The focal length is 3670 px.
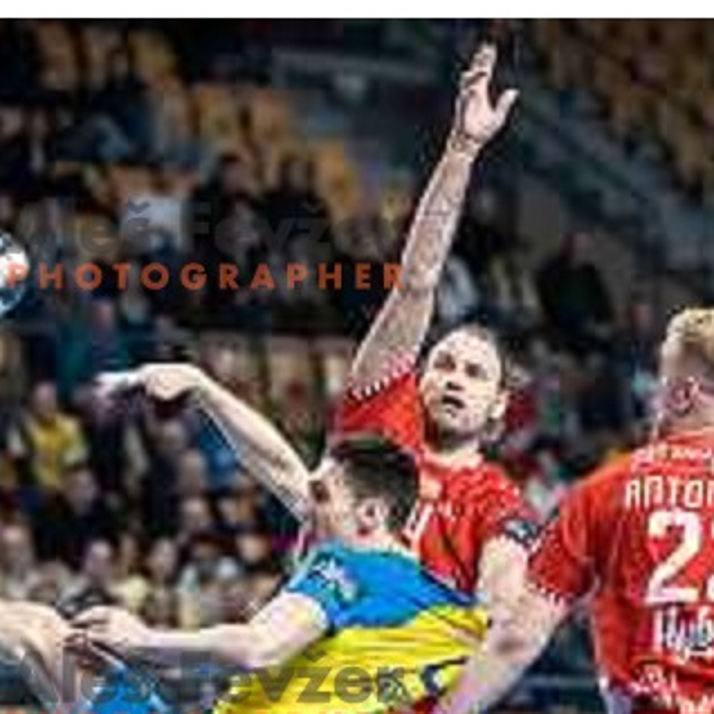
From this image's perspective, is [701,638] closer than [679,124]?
Yes

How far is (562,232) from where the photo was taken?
40.2 feet

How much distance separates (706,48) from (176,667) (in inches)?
115

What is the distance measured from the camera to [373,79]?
38.9 feet

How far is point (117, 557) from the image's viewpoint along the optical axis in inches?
483

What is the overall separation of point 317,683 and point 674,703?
106 centimetres

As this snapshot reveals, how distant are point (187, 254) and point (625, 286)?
4.86 ft

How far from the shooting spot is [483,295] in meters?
11.8

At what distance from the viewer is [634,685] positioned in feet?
35.6

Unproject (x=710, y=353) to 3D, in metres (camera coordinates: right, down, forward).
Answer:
(1.08, -0.01, 11.20)

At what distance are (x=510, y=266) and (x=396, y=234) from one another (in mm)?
532

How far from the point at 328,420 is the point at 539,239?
125 centimetres

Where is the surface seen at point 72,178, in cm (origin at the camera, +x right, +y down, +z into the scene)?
(-94, -59, 1222)

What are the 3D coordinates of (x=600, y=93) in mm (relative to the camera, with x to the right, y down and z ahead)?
(821, -888, 12389)

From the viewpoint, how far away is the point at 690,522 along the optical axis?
35.5ft

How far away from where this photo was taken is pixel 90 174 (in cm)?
1228

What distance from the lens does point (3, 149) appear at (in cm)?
1240

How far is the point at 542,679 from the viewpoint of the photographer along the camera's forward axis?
11816 millimetres

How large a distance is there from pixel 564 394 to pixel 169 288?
1330 millimetres
